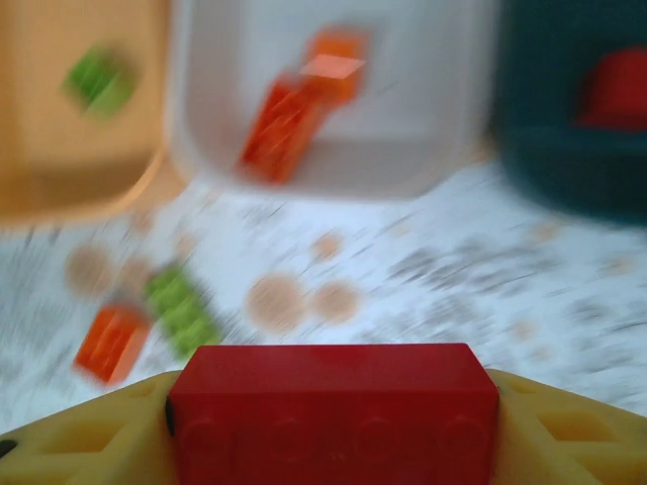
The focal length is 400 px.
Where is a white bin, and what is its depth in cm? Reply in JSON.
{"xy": [389, 146], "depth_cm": 26.0}
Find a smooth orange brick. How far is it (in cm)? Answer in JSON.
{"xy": [115, 338], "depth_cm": 26.5}
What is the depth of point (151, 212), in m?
0.29
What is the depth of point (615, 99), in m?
0.21
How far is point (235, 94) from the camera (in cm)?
26.2
